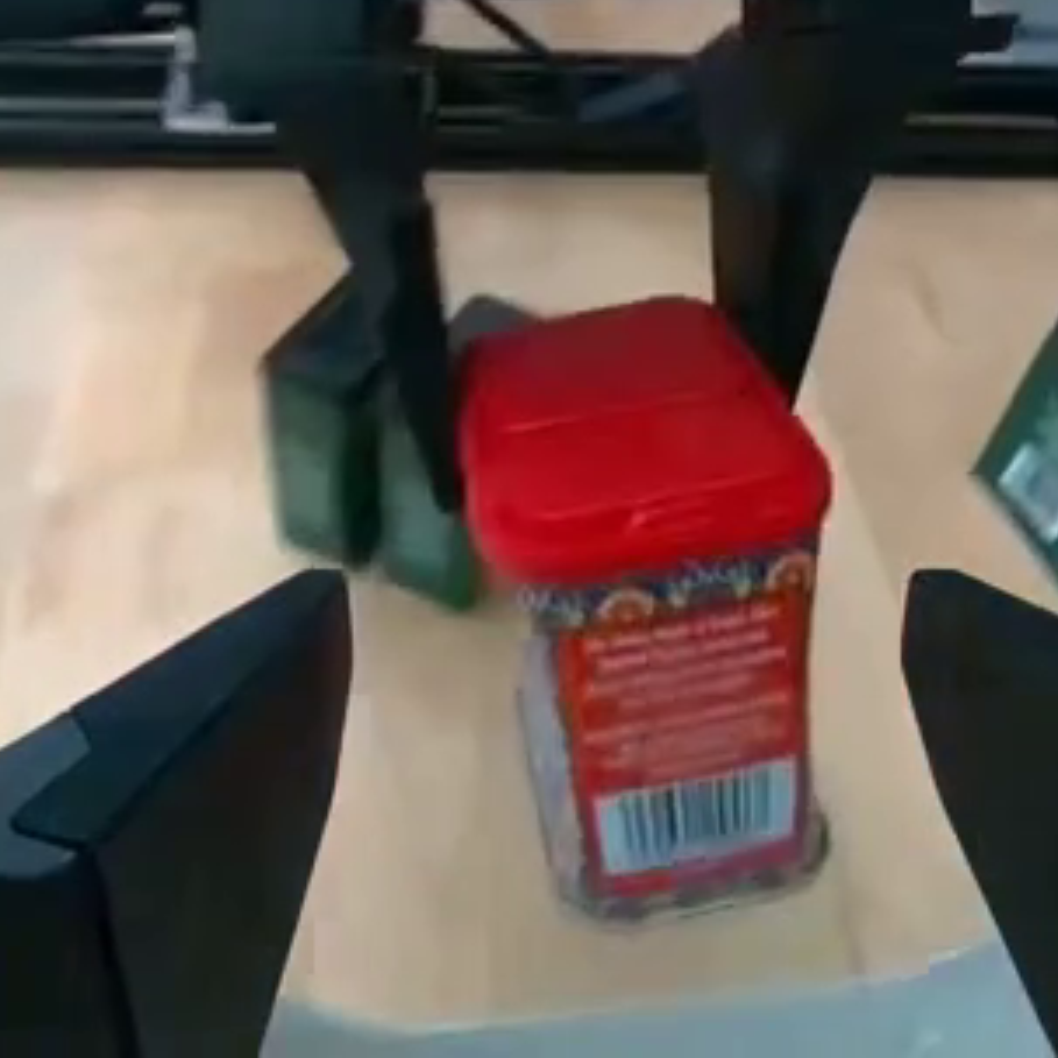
Input: Do you know how wide the red-lidded spice container at (x=644, y=466) is in centimetres? Roughly is fine.
Output: About 4 cm across.
Input: Looking at this picture, how long is the red-lidded spice container at (x=644, y=466) in centimetres? Roughly is fine.
Output: It comes to about 10 cm.
Input: Give the depth of the red-lidded spice container at (x=644, y=466) relative to the camera. I need it in centimetres. Roughly is fine.
Output: I'd say 15 cm.
